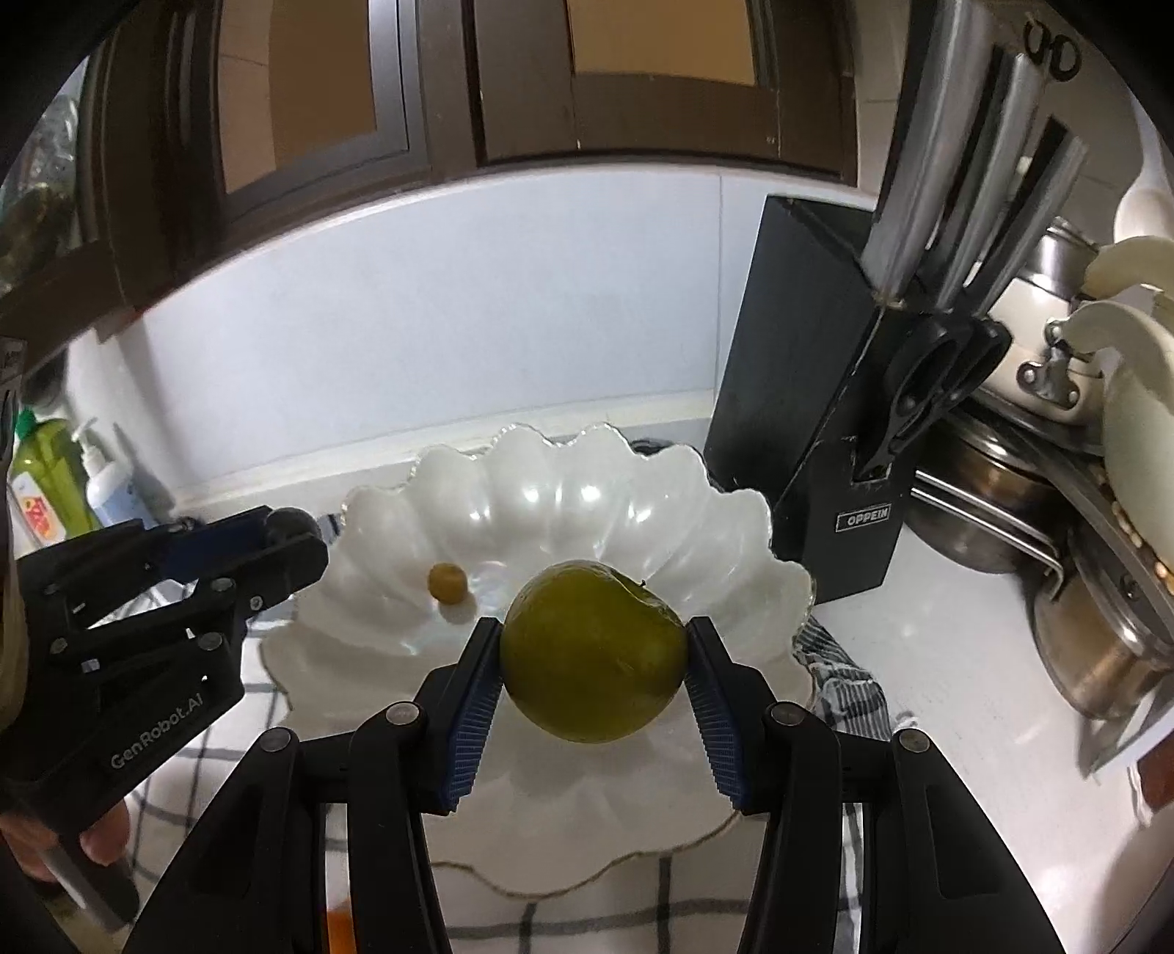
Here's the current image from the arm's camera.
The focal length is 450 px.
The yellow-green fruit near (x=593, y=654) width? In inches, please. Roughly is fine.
~2 in
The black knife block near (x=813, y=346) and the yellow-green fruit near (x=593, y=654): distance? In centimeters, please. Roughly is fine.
~17 cm
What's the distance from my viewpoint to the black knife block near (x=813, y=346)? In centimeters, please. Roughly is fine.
~18 cm
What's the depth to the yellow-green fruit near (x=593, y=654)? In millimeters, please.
~99 mm
